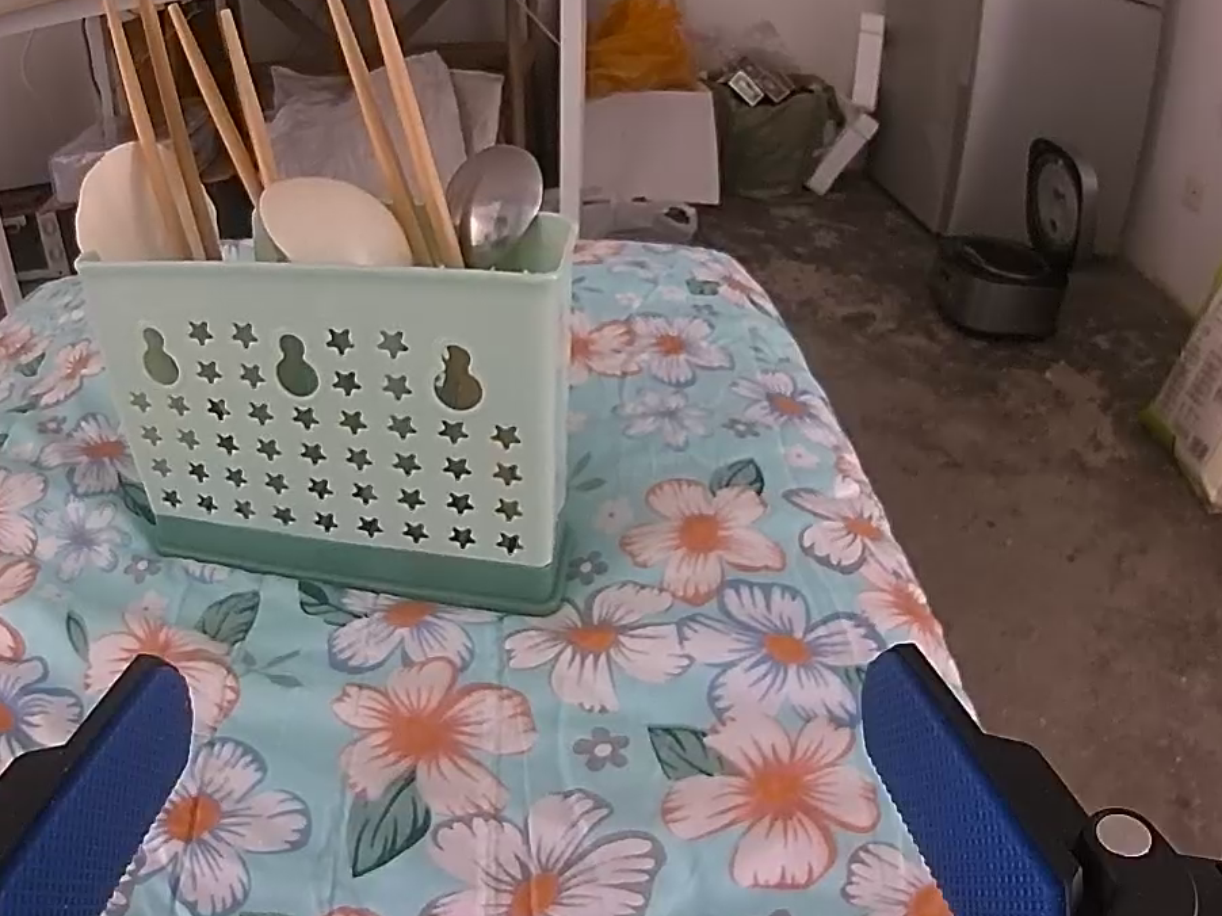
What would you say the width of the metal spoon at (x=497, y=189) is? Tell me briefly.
The real width of the metal spoon at (x=497, y=189) is roughly 0.034 m.
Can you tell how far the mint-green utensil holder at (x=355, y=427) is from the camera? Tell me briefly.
The range from the camera to the mint-green utensil holder at (x=355, y=427) is 0.290 m.
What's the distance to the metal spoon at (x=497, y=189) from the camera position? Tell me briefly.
Relative to the camera, the metal spoon at (x=497, y=189) sits at a depth of 0.290 m.
